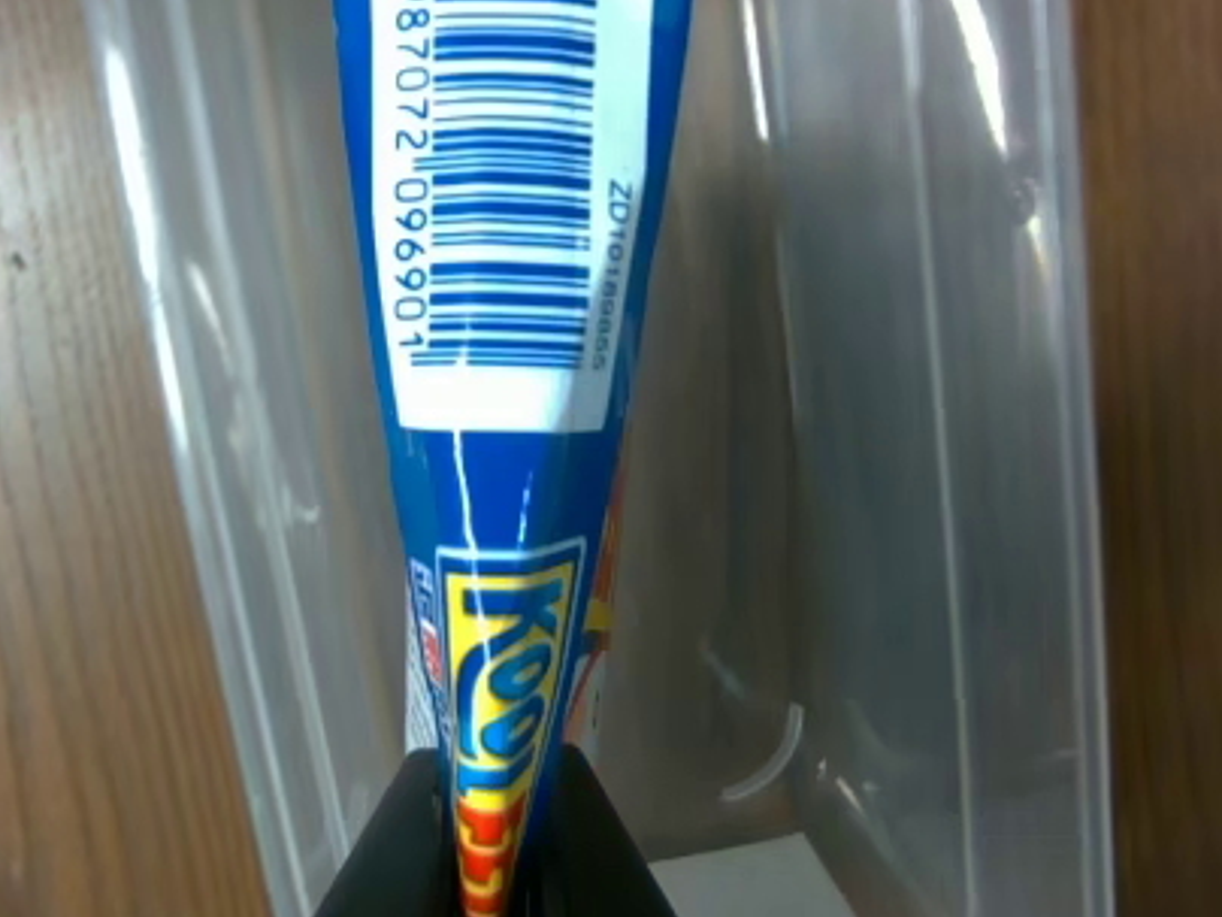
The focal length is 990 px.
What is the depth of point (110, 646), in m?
0.244
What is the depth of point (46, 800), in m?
0.250
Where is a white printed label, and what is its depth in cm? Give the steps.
Pixel: (512, 4)
Opposite edges: (373, 178), (642, 178)
Span in pixels = 642 - 373 = 269 px
Real span ≈ 1.9 cm
Distance from the camera = focal length * real span / span in pixels = 990 * 1.9 / 269 = 7.0 cm
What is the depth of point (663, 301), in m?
0.239
